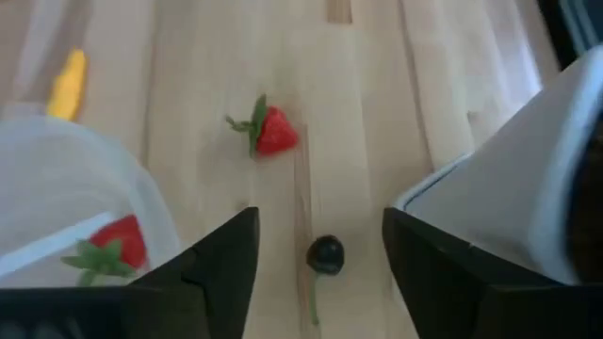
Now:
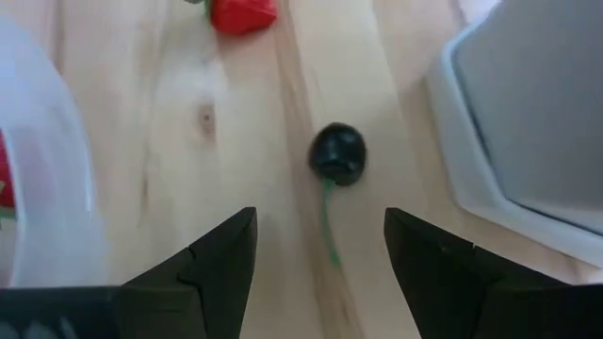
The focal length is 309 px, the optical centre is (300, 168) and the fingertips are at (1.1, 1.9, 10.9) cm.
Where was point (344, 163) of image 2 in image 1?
[329, 264]
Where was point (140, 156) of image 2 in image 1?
[198, 229]
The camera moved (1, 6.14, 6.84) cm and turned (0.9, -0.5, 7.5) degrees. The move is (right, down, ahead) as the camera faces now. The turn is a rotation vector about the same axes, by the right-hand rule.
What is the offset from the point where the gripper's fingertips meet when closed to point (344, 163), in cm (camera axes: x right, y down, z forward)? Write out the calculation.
Same point in image 1: (329, 264)
Lens distortion: small
Without the rotation = (329, 264) rotated by (-0.9, 0.5, -7.5) degrees = (345, 265)
Disparity in y = 265 - 163 = 102 px
Pixels from centre = 265 - 168 = 97 px
Depth = (focal length × move down - pixels from centre × move ahead) / disparity = (309 × 6.14 - 97 × 6.84) / 102 = (1897.26 - 663.48) / 102 = 1233.78 / 102 = 12.1 cm
Right of the camera = (x - centre x) × depth / focal length = (344 - 300) × 12.1 / 309 = 1.7 cm
Down from the camera = (y - centre y) × depth / focal length = (163 - 168) × 12.1 / 309 = -0.2 cm
Offset = (right, down, depth) - fingertips = (1.7, -0.2, 12.1) - (1.1, 1.9, 10.9) = (0.6, -2.1, 1.2) cm
Between the fingers? no
